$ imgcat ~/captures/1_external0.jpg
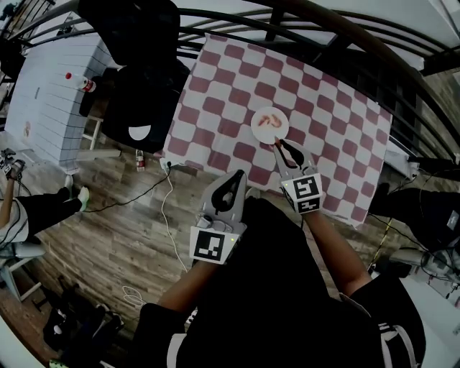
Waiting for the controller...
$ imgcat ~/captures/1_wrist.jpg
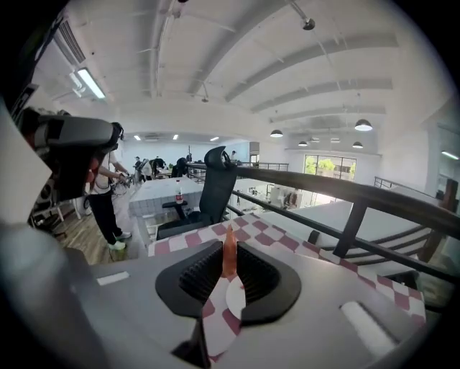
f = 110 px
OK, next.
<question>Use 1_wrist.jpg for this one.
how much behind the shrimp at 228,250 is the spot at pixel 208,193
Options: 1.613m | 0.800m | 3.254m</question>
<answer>0.800m</answer>
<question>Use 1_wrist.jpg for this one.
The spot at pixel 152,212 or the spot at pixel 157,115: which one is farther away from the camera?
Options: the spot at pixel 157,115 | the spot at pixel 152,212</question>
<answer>the spot at pixel 157,115</answer>
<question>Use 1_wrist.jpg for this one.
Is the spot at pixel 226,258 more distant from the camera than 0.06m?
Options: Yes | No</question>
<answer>Yes</answer>
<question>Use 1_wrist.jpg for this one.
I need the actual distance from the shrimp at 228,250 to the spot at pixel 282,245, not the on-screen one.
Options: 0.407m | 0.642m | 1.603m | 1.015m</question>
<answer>0.407m</answer>
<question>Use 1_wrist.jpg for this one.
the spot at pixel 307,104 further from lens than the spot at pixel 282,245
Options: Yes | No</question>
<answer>Yes</answer>
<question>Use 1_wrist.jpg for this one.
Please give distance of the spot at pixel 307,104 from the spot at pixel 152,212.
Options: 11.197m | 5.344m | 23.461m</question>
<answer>5.344m</answer>
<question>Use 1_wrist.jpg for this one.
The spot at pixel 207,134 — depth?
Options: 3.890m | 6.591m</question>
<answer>3.890m</answer>
